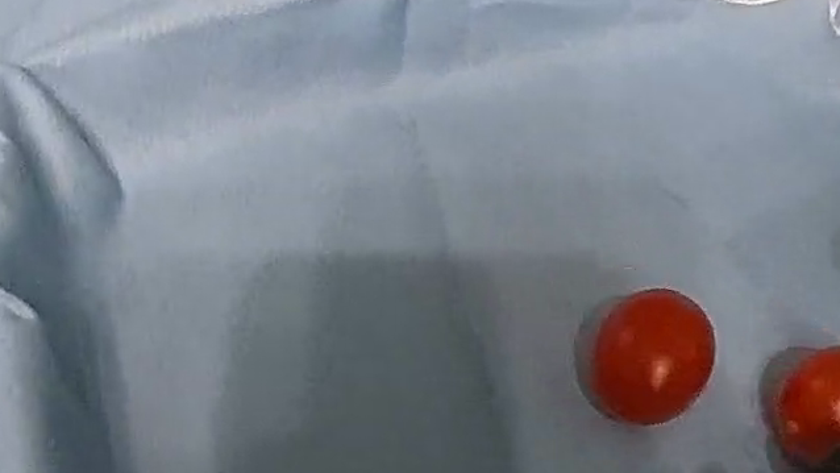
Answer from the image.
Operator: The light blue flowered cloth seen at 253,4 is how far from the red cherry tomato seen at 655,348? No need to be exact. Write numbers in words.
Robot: Thirteen centimetres.
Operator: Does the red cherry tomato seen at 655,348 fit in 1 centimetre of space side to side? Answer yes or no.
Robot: No.
